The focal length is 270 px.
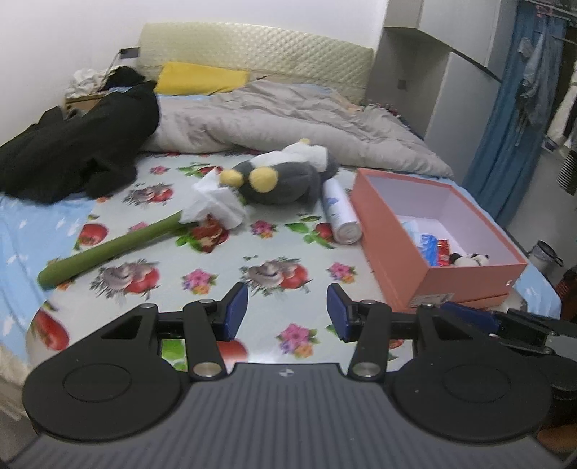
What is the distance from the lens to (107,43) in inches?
54.57

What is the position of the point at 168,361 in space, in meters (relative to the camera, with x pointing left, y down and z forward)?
(0.150, 0.170, 0.287)

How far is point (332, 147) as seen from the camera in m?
0.85

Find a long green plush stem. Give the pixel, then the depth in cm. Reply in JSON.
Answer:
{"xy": [108, 253], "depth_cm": 39.2}

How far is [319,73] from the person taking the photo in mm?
1855

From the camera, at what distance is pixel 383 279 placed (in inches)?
18.10

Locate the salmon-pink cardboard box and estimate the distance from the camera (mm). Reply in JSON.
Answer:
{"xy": [408, 253], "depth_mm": 393}

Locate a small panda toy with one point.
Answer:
[469, 259]

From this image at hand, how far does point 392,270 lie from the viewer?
17.01 inches

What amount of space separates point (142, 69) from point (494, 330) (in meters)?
2.29

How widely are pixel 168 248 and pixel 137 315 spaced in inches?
16.08

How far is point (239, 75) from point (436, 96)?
4.990ft

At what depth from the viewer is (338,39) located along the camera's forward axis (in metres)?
1.77

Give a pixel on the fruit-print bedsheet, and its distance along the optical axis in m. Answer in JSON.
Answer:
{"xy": [216, 267], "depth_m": 0.444}

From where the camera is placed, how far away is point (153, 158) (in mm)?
735

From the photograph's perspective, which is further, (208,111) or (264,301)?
(208,111)

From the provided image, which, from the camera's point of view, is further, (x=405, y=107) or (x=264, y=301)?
(x=405, y=107)

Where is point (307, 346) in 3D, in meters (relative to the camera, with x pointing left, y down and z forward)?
(-0.027, 0.166, 0.346)

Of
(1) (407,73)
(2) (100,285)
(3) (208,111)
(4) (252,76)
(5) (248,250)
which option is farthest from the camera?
(1) (407,73)

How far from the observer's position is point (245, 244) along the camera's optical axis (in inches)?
19.88

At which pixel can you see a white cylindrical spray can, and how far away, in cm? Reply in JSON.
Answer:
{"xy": [341, 217], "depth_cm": 54.8}

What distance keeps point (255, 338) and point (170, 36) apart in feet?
6.88
